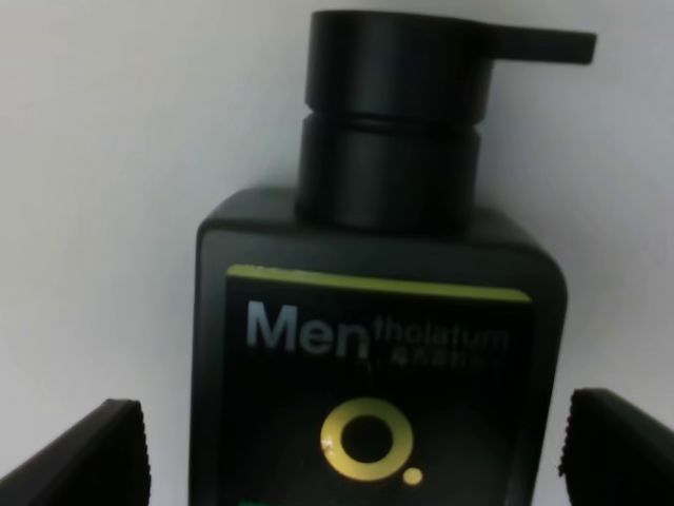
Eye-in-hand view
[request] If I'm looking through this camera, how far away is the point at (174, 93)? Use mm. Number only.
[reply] 112
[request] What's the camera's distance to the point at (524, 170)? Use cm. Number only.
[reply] 11.8
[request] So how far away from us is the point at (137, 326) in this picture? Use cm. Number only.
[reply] 12.4
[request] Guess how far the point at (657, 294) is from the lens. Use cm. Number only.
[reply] 12.5
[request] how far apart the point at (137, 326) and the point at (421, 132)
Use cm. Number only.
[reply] 7.1
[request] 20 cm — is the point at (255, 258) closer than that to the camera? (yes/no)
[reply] yes
